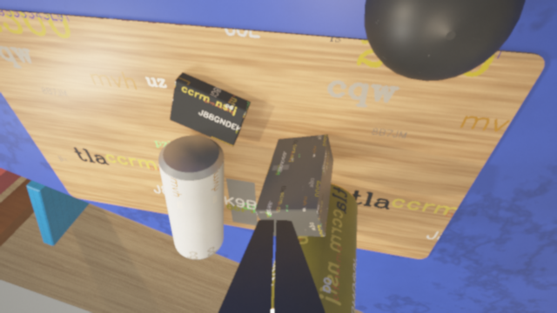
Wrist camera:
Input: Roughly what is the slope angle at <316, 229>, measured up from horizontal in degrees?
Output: 1
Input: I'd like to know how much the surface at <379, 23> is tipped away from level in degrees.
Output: 52
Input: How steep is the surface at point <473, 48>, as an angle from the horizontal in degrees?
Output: 23
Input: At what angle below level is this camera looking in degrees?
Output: 46
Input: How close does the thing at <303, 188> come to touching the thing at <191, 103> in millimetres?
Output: 32
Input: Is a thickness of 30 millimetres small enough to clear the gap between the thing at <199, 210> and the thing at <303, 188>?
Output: Yep.
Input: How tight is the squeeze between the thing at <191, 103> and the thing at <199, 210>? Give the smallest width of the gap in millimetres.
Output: 8
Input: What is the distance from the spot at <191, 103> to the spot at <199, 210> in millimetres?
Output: 94
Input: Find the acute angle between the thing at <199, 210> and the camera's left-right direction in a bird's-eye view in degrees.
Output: 83
